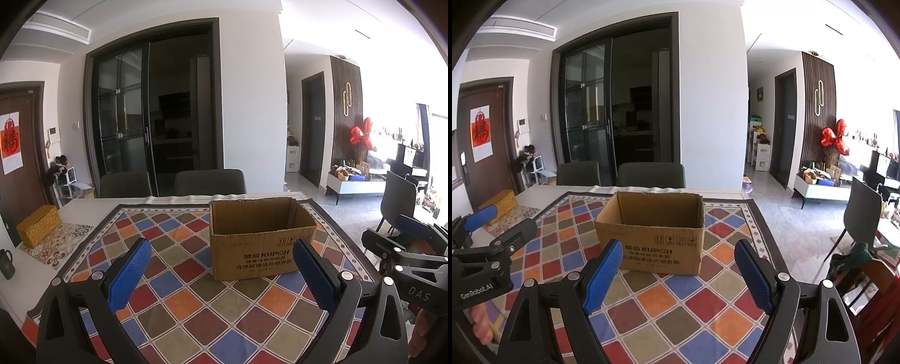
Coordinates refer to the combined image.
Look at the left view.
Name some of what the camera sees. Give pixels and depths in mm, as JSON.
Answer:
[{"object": "chequered cloth", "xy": [196, 308], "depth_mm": 304}]

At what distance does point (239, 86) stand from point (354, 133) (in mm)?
1978

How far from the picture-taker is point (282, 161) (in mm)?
1562

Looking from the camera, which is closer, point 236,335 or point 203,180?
point 236,335

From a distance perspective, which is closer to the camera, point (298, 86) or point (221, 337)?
point (221, 337)

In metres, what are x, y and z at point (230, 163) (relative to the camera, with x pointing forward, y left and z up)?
(1.559, -0.076, 0.248)

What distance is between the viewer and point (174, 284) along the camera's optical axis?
36.3cm

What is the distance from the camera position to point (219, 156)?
1.536m

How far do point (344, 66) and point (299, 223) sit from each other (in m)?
2.880

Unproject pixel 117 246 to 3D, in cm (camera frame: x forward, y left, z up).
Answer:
(47.9, 34.8, -18.8)

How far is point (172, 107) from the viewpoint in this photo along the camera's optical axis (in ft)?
5.412

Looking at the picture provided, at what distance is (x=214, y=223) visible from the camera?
469mm

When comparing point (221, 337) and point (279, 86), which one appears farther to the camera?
point (279, 86)

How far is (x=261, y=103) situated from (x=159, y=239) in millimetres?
1359

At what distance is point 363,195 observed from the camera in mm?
2129

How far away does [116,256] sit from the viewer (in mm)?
434

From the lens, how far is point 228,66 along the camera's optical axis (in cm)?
121.6

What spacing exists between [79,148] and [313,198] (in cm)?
328.3
